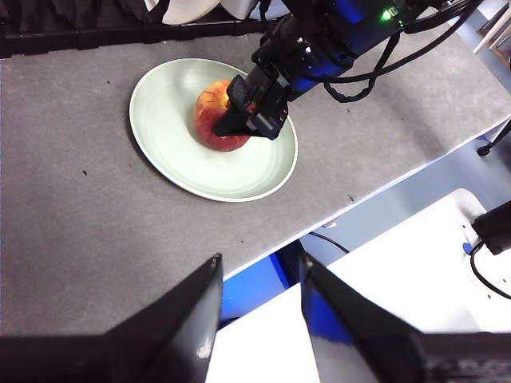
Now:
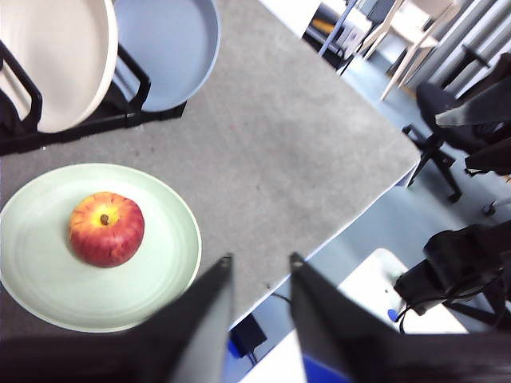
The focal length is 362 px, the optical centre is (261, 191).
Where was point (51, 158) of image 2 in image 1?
[170, 52]
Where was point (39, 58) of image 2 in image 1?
out of view
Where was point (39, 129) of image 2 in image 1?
[164, 21]
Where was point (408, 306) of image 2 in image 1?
[483, 243]
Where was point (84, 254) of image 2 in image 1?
[203, 133]
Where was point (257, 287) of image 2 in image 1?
[342, 197]
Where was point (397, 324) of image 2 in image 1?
[469, 258]
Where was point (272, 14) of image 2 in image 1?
out of view
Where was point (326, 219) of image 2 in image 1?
[412, 151]
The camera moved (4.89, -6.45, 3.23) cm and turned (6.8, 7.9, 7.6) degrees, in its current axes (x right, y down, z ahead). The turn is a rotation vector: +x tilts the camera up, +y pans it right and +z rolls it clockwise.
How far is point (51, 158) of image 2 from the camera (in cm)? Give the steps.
Same point in image 1: (170, 52)
Lens distortion: small
Corrected for the turn = (170, 52) rotated by (-6.8, -7.9, -7.6) degrees = (104, 110)
Shift in x = 104 - 51 = 53 px
Pixels from centre = 104 - 261 = -157 px
Depth = (focal length · move right - pixels from centre · move ahead) / shift = (362 · 4.89 - (-157) · 3.23) / 53 = (1770.18 - (-507.11)) / 53 = 2277.29 / 53 = 43.0 cm
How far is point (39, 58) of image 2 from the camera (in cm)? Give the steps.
Same point in image 1: out of view, so can't triangulate
Depth by eye ≈ 43.7 cm
